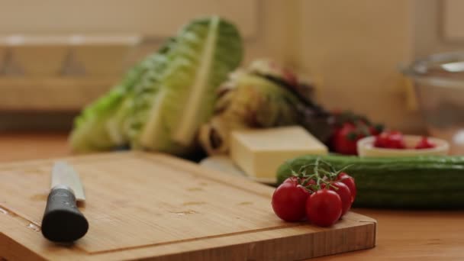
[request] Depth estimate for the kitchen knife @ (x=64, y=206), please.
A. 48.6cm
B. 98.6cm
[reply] B
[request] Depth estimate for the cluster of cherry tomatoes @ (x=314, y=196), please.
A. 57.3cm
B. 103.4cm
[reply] B
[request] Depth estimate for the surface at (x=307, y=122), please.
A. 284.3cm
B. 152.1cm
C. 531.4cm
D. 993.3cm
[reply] B
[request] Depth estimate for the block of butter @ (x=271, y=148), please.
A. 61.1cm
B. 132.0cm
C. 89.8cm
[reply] B
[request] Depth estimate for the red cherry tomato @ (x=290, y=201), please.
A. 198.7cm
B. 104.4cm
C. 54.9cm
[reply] B
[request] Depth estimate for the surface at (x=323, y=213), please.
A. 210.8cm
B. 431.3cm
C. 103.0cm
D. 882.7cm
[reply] C
